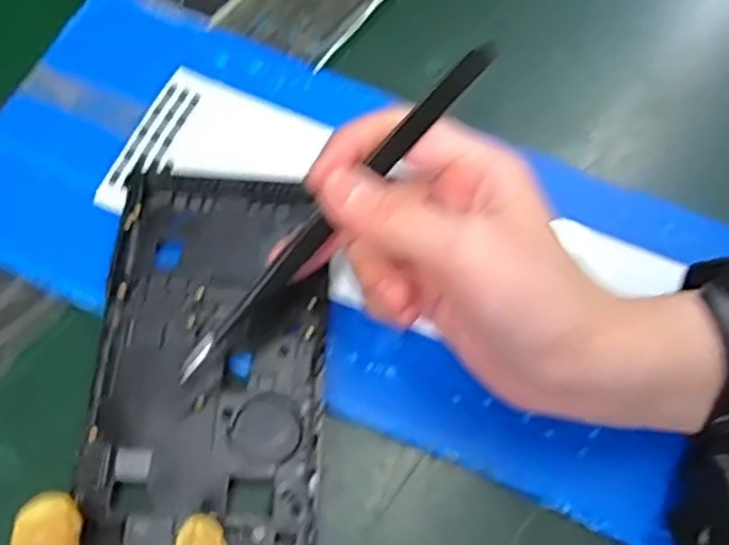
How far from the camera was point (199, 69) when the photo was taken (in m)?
0.31

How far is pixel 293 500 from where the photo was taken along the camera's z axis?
0.798 feet

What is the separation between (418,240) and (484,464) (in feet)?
0.28

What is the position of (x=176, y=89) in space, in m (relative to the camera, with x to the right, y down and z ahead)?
(-0.075, -0.073, 0.308)

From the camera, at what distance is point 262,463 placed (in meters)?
0.25

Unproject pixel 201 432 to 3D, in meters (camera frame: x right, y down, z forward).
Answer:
(-0.052, 0.052, 0.250)

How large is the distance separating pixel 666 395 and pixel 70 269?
0.20 m

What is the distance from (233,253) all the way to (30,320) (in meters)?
0.07

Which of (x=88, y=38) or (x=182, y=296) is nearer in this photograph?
(x=182, y=296)

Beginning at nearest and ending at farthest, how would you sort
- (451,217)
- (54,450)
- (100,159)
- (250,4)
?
(451,217), (54,450), (100,159), (250,4)

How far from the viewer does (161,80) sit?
30.9cm

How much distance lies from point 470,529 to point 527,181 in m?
0.12

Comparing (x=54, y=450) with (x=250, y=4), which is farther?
(x=250, y=4)

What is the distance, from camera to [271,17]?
33.9 cm

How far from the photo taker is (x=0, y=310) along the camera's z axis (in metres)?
0.27

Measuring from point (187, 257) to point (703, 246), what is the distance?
194 millimetres

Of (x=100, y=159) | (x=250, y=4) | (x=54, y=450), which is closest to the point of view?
(x=54, y=450)

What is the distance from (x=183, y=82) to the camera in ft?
1.01

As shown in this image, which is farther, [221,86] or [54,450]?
[221,86]

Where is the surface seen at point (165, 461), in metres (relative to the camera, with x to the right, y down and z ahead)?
(-0.063, 0.060, 0.244)

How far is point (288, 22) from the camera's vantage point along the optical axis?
0.34 metres

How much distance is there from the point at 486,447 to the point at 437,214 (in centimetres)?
8.6

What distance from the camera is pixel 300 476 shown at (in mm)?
247
